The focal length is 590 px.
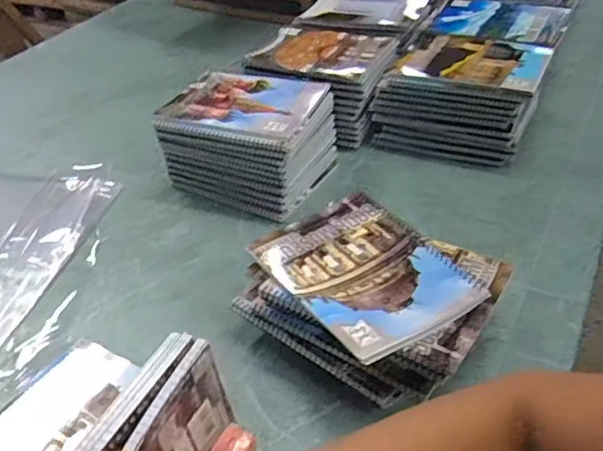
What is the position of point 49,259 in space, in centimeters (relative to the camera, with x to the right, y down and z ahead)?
(-32.6, 4.3, 76.8)

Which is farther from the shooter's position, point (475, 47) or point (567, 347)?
point (475, 47)

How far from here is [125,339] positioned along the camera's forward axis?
0.647 m

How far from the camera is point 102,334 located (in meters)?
0.657

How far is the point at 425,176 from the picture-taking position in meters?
0.865

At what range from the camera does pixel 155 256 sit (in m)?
0.753

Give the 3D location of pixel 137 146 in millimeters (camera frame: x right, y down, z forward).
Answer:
(-278, -134, 1008)

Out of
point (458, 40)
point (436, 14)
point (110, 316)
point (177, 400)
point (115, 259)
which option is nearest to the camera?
point (177, 400)

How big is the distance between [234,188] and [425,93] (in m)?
0.308

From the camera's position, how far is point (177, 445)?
39.7 centimetres

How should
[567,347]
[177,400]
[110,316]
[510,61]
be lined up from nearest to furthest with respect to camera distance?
[177,400] < [567,347] < [110,316] < [510,61]

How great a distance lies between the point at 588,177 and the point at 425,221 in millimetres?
262

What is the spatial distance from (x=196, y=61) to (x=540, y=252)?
774 millimetres

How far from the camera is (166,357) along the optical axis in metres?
0.399

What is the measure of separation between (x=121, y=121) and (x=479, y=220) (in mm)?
664

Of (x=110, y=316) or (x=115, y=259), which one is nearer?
(x=110, y=316)

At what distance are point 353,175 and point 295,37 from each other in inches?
10.87

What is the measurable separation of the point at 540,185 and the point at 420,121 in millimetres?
193

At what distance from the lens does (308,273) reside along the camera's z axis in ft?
1.902

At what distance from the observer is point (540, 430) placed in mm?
395

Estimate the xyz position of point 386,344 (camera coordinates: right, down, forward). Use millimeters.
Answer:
(71, 99, 496)

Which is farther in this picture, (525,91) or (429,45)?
(429,45)

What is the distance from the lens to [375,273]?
57.7 cm
